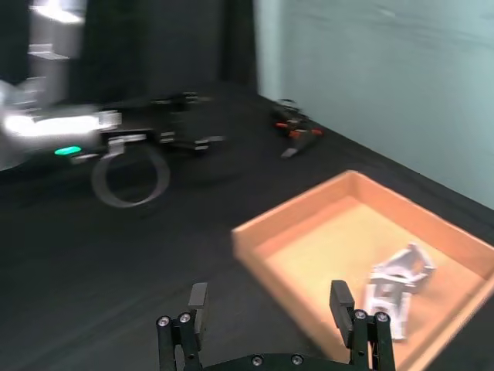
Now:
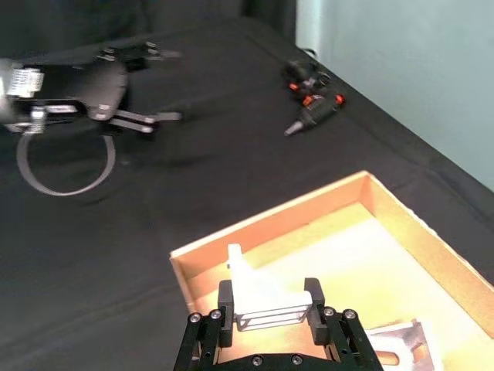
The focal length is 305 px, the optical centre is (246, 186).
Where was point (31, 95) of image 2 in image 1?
[115, 127]
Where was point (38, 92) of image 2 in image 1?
[120, 125]
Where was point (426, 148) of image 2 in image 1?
[384, 159]
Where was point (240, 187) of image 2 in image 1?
[260, 194]
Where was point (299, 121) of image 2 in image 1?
[292, 148]
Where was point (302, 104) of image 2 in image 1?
[289, 137]
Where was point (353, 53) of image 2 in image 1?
[307, 107]
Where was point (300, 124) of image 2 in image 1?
[294, 149]
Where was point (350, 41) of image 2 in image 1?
[304, 98]
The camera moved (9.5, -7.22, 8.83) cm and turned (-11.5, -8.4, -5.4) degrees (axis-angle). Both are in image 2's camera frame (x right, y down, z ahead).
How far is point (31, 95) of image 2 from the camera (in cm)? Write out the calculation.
Same point in image 1: (115, 127)
Lens distortion: small
Without the rotation = (115, 127) rotated by (11.5, 8.4, 5.4) degrees = (168, 54)
Shift in x = 168 - 31 = 137 px
Pixels from centre = 168 - 246 = -78 px
Depth = (focal length * move right - pixels from centre * move ahead) / shift = (305 * 9.5 - (-78) * 8.83) / 137 = (2897.5 - (-688.74)) / 137 = 3586.24 / 137 = 26.2 cm
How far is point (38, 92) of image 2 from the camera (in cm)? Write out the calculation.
Same point in image 1: (120, 125)
Lens distortion: small
Without the rotation = (120, 125) rotated by (11.5, 8.4, 5.4) degrees = (173, 52)
Shift in x = 173 - 38 = 135 px
Pixels from centre = 173 - 246 = -73 px
Depth = (focal length * move right - pixels from centre * move ahead) / shift = (305 * 9.5 - (-73) * 8.83) / 135 = (2897.5 - (-644.59)) / 135 = 3542.09 / 135 = 26.2 cm
